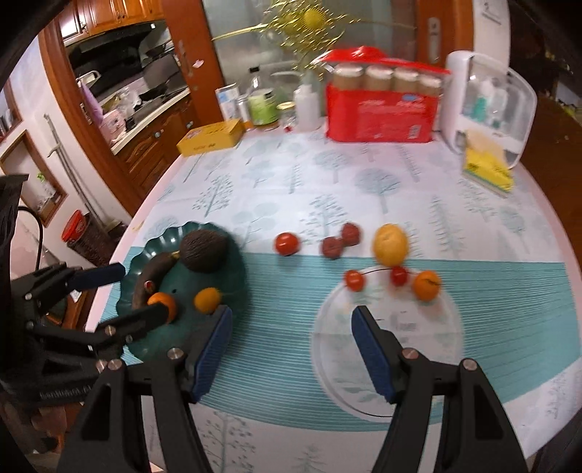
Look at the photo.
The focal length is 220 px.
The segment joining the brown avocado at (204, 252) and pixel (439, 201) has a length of 411 mm.
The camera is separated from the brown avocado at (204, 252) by 286 mm.
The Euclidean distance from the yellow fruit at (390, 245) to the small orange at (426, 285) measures 68 mm.
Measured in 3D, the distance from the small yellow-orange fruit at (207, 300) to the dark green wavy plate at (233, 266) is 63 mm.
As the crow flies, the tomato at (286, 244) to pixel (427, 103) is 455 mm.
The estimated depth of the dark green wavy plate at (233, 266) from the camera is 304 mm.
